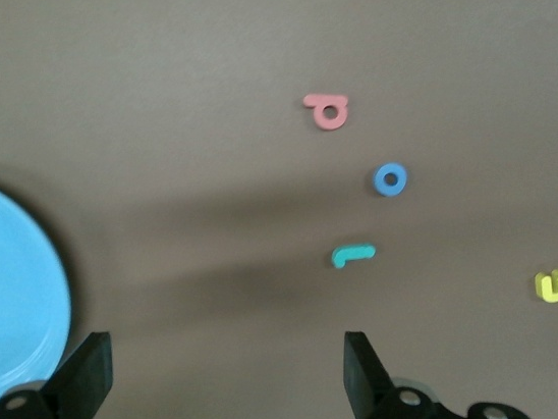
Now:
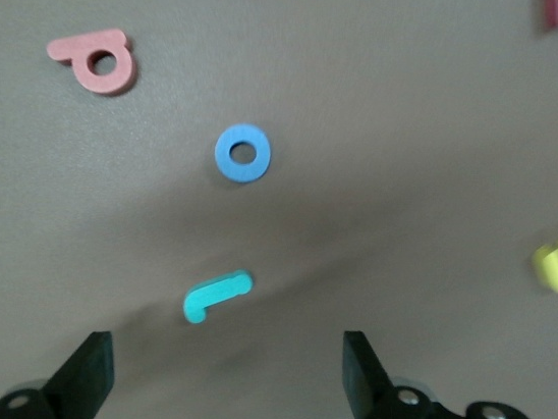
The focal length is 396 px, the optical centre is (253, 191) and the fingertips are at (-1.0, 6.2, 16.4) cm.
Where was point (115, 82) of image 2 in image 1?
[333, 124]
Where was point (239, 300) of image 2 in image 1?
[365, 262]
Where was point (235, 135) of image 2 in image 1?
[390, 168]
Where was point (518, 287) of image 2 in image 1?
[521, 295]
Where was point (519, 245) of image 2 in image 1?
[527, 269]
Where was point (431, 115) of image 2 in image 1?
[498, 181]
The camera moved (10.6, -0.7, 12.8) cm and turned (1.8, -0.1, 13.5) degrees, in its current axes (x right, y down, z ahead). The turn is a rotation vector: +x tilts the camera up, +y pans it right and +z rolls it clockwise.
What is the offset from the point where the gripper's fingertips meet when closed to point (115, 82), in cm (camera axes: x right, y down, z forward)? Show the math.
Same point in image 1: (333, 124)
Lens distortion: small
Corrected for the turn = (333, 124) rotated by (-1.8, 0.1, -13.5) degrees = (317, 120)
Parallax in x = 317 - 115 = 202 px
Pixels from centre = 317 - 253 = 64 px
Depth = (focal length × move right - pixels from centre × move ahead) / parallax = (396 × 10.6 - 64 × 12.8) / 202 = (4197.6 - 819.2) / 202 = 3378.4 / 202 = 16.7 cm
Right of the camera = (x - centre x) × depth / focal length = (115 - 253) × 16.7 / 396 = -5.8 cm
Down from the camera = (y - centre y) × depth / focal length = (82 - 191) × 16.7 / 396 = -4.6 cm
Offset = (right, down, depth) - fingertips = (-5.8, -4.6, 16.7) - (-1.0, 6.2, 16.4) = (-4.8, -10.8, 0.3) cm
Is that point where the fingertips would close? no
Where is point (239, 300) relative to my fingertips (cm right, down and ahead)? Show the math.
Same point in image 1: (365, 262)
Lens distortion: small
Corrected for the turn = (365, 262) rotated by (-1.8, 0.1, -13.5) degrees = (381, 246)
Parallax in x = 381 - 239 = 142 px
Pixels from centre = 381 - 253 = 128 px
Depth = (focal length × move right - pixels from centre × move ahead) / parallax = (396 × 10.6 - 128 × 12.8) / 142 = (4197.6 - 1638.4) / 142 = 2559.2 / 142 = 18.0 cm
Right of the camera = (x - centre x) × depth / focal length = (239 - 253) × 18.0 / 396 = -0.6 cm
Down from the camera = (y - centre y) × depth / focal length = (300 - 191) × 18.0 / 396 = 5.0 cm
Offset = (right, down, depth) - fingertips = (-0.6, 5.0, 18.0) - (-1.0, 6.2, 16.4) = (0.4, -1.2, 1.6) cm
Is that point where the fingertips would close? no
